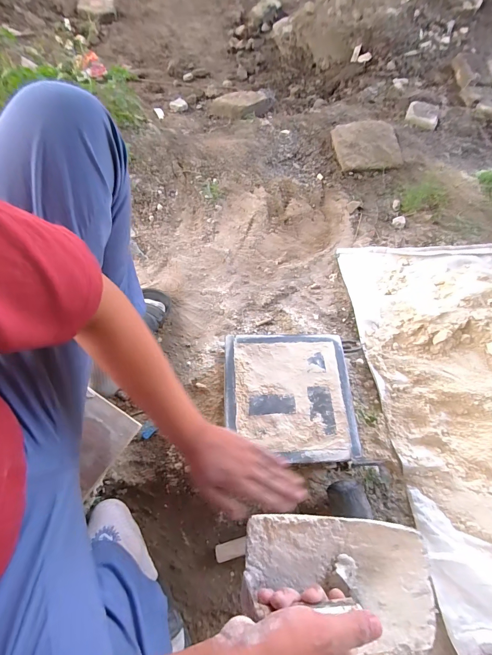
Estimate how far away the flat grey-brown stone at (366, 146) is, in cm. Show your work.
Edges: (332, 146), (399, 146)
Physical span ≈ 22.2 cm
Apparent span = 399 - 332 = 67 px
Focal length ≈ 310 px
Distance from the camera = focal length × physical span / apparent span = 310 × 22.2 / 67 = 102.7 cm
